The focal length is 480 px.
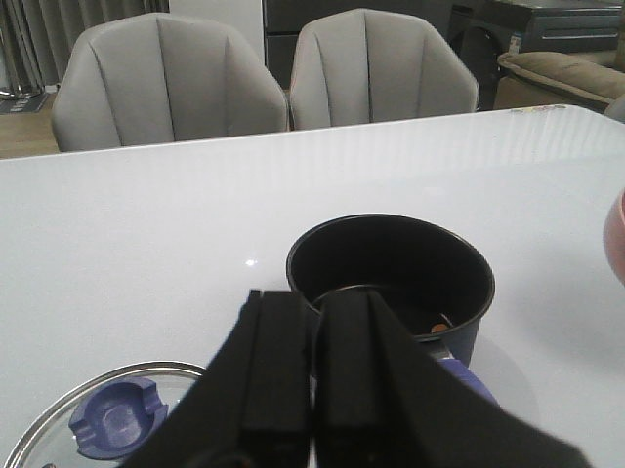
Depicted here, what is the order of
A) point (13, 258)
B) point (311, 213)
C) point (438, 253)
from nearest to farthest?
point (438, 253) → point (13, 258) → point (311, 213)

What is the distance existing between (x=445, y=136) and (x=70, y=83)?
72.4 cm

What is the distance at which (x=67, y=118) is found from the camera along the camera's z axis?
2.948 feet

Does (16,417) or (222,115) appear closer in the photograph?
(16,417)

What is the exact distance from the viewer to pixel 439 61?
119.3 cm

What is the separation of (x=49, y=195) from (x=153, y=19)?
52.5 centimetres

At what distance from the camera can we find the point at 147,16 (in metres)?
1.057

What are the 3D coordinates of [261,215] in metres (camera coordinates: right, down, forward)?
(-0.071, 0.002, 0.663)

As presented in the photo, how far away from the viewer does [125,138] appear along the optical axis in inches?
40.14

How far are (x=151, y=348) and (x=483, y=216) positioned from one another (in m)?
0.461

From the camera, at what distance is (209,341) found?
0.456 metres

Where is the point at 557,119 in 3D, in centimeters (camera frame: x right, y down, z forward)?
(51.9, -20.2, 103.3)

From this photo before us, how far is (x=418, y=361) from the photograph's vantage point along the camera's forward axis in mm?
79

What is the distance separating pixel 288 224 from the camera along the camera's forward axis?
64.3 centimetres

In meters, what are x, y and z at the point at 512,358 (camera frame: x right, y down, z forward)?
(0.182, 0.131, 0.443)

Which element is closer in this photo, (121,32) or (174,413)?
(174,413)

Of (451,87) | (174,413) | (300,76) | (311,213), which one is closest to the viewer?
(174,413)

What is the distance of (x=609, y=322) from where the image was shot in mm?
479

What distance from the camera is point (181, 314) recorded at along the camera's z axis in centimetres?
48.8

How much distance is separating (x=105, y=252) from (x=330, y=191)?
1.057ft

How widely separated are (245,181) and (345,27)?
2.071 feet

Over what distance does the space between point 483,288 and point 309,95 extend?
2.589 ft

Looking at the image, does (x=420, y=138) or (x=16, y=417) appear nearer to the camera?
(x=16, y=417)
